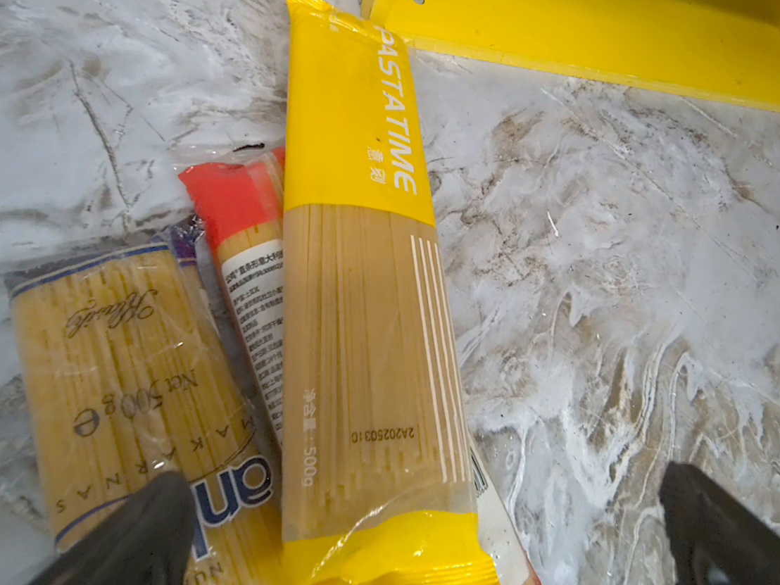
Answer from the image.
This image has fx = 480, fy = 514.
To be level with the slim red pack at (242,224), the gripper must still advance 15cm.
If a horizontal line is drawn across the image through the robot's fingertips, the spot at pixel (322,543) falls below it.
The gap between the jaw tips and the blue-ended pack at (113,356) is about 16cm.
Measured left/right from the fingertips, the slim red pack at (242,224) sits 9cm left.
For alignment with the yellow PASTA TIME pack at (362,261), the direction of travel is left.
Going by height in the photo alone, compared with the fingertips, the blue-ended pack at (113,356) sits higher.
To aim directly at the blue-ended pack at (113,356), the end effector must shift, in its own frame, down.
